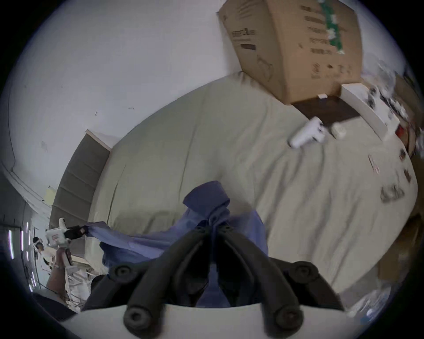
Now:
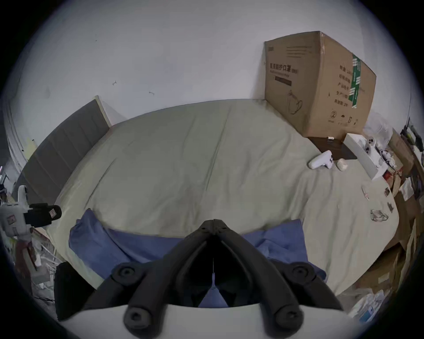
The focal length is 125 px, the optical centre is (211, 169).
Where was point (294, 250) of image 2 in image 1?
hidden
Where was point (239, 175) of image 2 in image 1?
[207, 177]
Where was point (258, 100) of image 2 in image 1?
[234, 75]
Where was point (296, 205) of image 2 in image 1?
[267, 203]
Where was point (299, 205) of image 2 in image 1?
[271, 203]
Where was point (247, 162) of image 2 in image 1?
[216, 159]
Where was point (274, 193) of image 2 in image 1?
[241, 192]
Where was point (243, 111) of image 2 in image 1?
[217, 94]
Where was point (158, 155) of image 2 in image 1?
[145, 171]
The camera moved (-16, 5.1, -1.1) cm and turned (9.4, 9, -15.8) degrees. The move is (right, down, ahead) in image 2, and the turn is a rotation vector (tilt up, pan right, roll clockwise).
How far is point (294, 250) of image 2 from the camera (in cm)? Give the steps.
In image 1: hidden, so can't triangulate
Estimated depth: about 18.7 cm
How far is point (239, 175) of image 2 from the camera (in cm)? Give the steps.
In image 1: (207, 177)
Lens distortion: small
Without the rotation = (207, 177) rotated by (-9.4, -9, 15.8) degrees = (182, 194)
Parallax in x = 182 - 239 = -57 px
Pixels from centre = 182 - 211 = -29 px
Depth = (focal length * move right - pixels from centre * move ahead) / parallax = (125 * (-16) - (-29) * (-1.1)) / (-57) = (-2000 - 31.9) / (-57) = -2031.9 / (-57) = 35.6 cm
